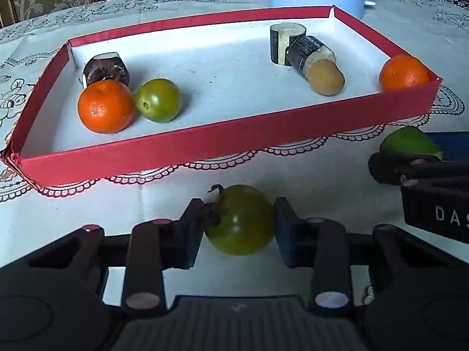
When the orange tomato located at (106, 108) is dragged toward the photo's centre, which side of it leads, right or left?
right
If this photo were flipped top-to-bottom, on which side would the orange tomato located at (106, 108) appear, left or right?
left
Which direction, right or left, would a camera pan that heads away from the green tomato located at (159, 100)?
right
